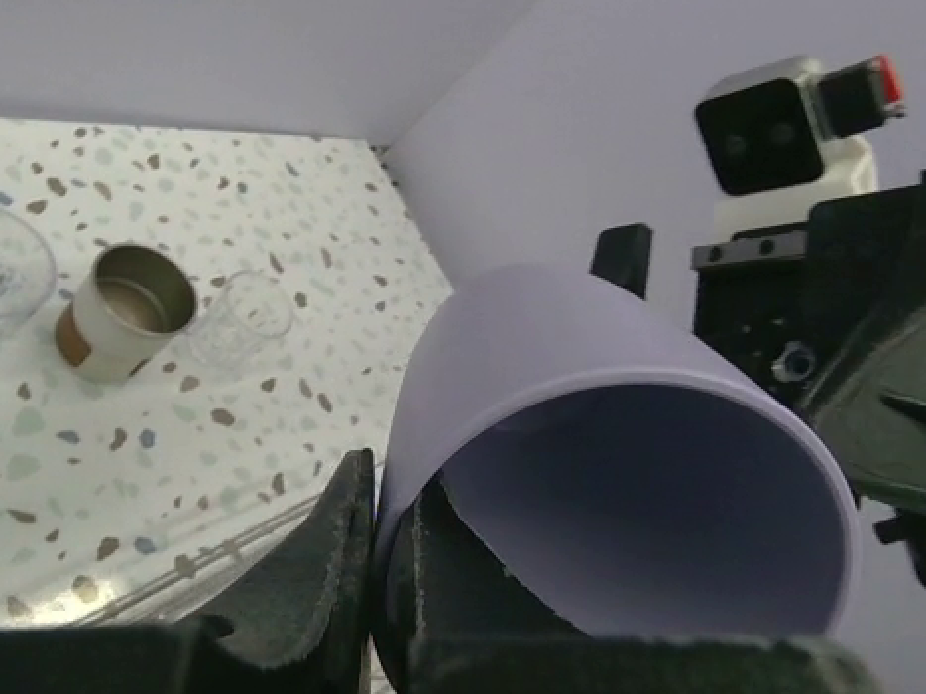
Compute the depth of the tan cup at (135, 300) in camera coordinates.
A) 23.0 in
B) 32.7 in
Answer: A) 23.0 in
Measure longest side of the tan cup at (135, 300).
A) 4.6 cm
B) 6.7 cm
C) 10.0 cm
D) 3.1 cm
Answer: C) 10.0 cm
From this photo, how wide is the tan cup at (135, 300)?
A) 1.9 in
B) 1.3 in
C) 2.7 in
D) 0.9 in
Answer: C) 2.7 in
